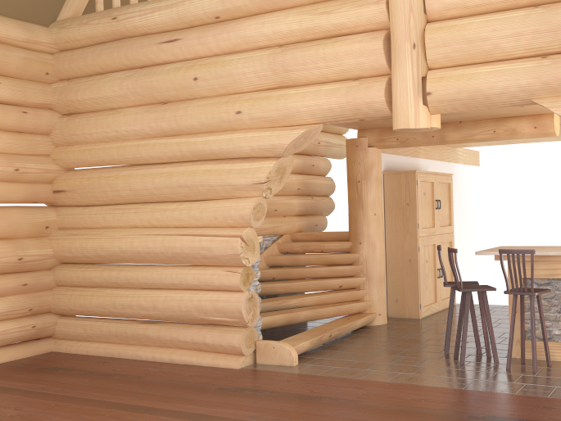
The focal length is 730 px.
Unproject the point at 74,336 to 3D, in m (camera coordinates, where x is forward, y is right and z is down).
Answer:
(9.86, -2.74, 1.68)

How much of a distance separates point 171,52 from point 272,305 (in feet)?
11.8

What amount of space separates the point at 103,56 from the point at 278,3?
2.66 meters

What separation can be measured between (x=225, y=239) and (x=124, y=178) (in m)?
1.78

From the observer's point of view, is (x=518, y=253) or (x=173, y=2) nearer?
(x=518, y=253)

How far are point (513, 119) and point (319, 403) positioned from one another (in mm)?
5315

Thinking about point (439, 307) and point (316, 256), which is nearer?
point (316, 256)

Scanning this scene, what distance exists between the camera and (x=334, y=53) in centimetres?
771

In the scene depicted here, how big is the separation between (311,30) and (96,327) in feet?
15.6

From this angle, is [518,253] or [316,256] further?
[316,256]

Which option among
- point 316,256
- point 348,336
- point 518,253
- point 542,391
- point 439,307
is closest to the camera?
point 542,391

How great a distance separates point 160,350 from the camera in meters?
9.07

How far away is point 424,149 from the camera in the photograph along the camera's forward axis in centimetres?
1363

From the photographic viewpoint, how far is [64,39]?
32.7ft

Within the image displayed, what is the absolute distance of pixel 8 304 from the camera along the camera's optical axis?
31.0 feet

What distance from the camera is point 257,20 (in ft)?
27.3

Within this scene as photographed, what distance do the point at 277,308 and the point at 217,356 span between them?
1.66 metres

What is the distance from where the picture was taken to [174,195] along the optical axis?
29.7 feet

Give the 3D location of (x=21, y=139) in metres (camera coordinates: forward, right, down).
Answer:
(9.66, -3.36, -0.92)

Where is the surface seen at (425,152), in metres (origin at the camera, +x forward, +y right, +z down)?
(13.67, 2.75, -1.10)

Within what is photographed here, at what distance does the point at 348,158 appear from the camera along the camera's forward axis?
1133 cm

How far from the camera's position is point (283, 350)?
27.8ft

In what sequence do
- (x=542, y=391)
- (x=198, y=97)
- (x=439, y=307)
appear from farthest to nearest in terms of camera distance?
1. (x=439, y=307)
2. (x=198, y=97)
3. (x=542, y=391)
